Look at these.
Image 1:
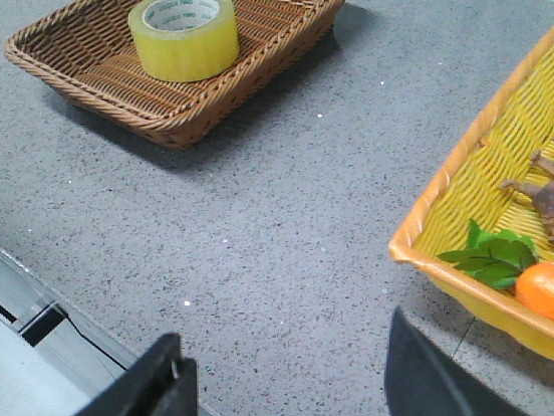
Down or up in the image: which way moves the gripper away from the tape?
Down.

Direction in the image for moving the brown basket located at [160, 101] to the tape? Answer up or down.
Up.

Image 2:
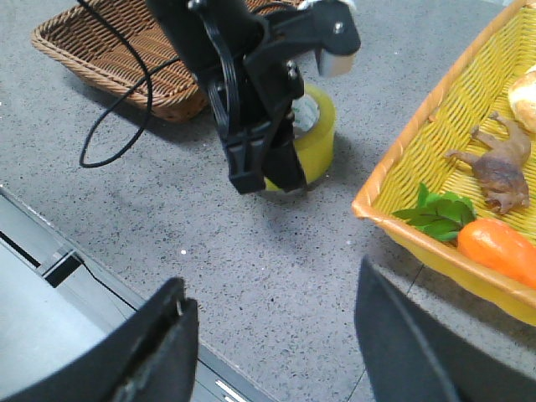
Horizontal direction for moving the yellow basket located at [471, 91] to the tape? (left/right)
Left.

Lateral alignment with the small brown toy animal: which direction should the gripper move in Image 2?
Right.

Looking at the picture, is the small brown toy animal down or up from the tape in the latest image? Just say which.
Down.

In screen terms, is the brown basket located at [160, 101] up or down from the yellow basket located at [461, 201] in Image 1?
Up.

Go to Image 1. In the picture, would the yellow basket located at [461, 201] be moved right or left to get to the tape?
Left.

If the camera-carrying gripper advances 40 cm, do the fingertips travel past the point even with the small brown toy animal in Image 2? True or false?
True.

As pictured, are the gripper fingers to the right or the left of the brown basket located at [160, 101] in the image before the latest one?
Right.

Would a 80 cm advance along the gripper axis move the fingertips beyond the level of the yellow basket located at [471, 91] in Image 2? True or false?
True.

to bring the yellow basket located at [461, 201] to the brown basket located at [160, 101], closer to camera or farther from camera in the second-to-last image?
Farther.

